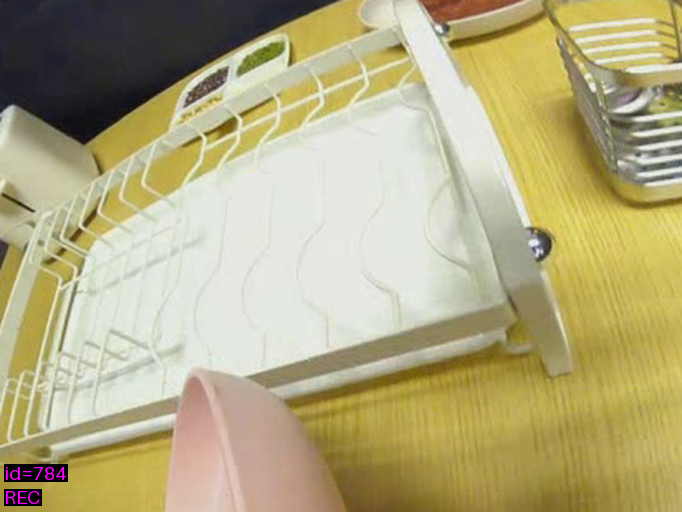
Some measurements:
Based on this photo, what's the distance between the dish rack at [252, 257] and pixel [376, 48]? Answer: approximately 0.184 meters
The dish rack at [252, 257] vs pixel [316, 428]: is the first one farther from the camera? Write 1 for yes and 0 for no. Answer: 1
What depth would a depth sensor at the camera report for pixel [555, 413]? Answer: approximately 0.215 meters
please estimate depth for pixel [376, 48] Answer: approximately 0.341 meters
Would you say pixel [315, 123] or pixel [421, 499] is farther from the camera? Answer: pixel [315, 123]
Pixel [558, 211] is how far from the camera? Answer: approximately 0.279 meters
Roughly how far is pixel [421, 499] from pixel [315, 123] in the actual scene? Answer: approximately 0.310 meters
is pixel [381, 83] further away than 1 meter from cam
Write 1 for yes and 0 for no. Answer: 0
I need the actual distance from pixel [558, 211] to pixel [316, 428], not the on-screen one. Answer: approximately 0.188 meters
